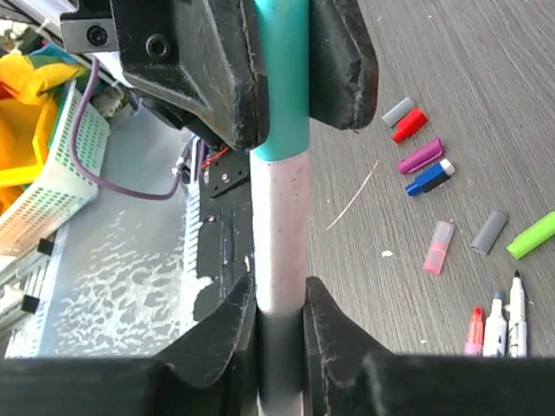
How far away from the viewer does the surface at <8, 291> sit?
Around 85.9 cm.
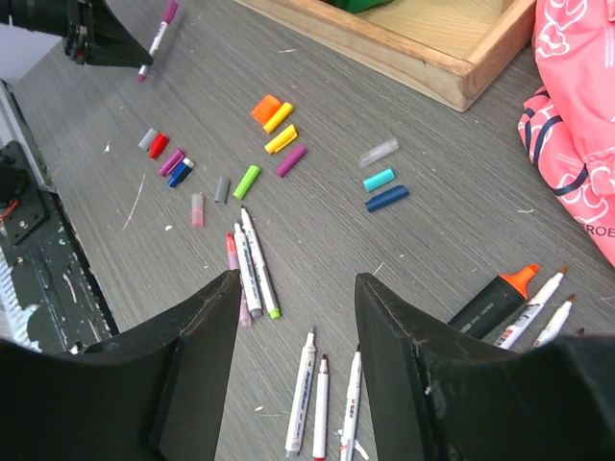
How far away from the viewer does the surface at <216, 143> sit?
Around 47.3 cm.
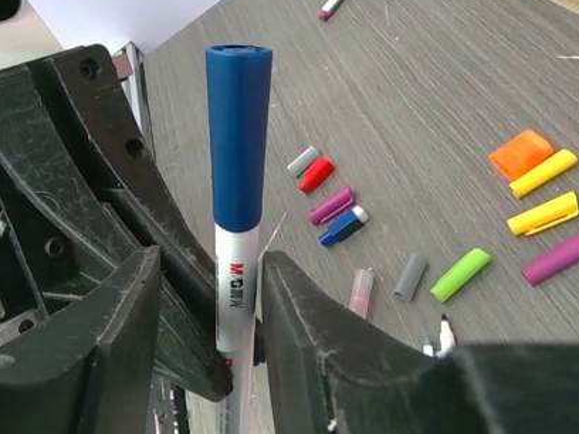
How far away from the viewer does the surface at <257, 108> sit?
Around 10.8 cm.
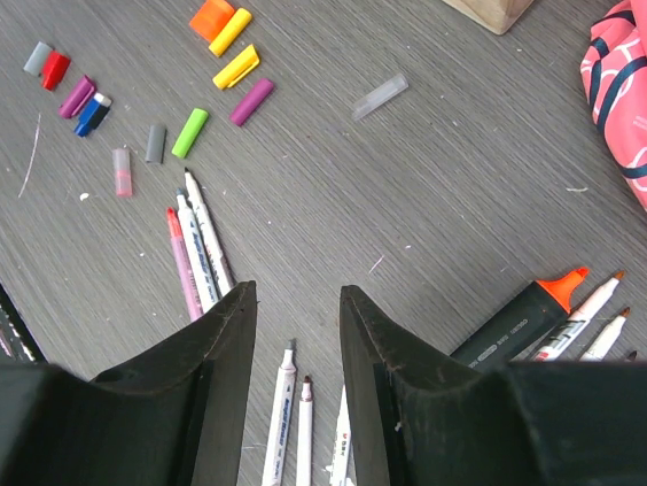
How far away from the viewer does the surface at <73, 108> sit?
Around 38.5 cm.
